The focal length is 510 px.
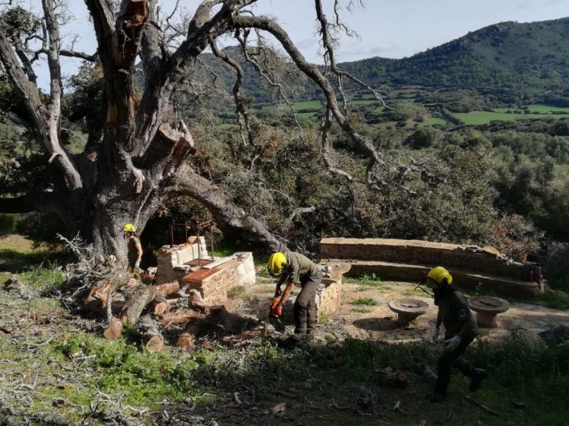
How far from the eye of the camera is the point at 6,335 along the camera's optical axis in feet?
22.0

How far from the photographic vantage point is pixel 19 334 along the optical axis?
673 centimetres

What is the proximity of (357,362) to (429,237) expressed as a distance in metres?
8.53

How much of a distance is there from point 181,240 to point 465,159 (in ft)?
34.6

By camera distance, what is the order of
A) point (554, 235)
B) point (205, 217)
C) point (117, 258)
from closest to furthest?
point (117, 258) < point (205, 217) < point (554, 235)

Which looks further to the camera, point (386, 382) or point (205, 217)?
point (205, 217)

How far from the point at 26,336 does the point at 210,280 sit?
3.19 m

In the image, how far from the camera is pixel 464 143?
23.9 metres

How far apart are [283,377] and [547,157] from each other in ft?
68.3

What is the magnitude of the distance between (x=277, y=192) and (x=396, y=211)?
363 centimetres

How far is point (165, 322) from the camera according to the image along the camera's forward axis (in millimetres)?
7550

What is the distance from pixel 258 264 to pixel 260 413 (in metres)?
8.21

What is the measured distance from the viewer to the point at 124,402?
5.08 m

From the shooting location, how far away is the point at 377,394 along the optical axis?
555cm

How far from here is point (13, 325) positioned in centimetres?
707

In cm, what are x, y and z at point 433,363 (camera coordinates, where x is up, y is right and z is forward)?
(-191, 189, 645)

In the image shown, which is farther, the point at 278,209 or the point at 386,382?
the point at 278,209

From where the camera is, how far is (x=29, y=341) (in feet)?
21.2

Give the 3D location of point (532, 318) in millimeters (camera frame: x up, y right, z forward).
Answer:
(-1831, 4314, 8816)

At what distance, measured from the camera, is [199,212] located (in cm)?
1459

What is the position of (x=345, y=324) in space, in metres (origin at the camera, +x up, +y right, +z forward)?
(-1.81, 0.99, 8.30)

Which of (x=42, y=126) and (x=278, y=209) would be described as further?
(x=278, y=209)

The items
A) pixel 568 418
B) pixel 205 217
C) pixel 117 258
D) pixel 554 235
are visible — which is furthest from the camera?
pixel 554 235
